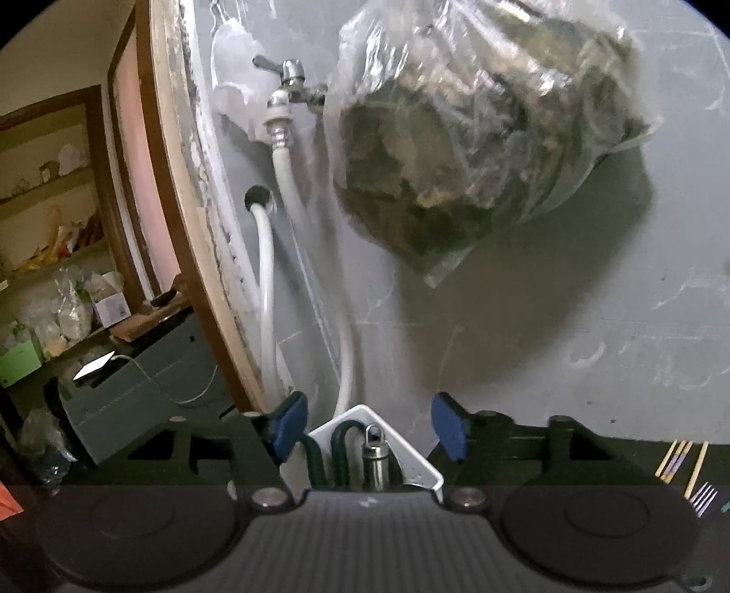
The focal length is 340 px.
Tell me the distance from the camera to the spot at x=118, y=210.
~47.8 in

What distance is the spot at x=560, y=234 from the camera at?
~11.3 in

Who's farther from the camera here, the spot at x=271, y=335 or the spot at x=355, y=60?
the spot at x=271, y=335

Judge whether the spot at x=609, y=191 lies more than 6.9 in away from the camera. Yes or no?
yes

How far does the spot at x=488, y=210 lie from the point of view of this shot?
~7.8 in

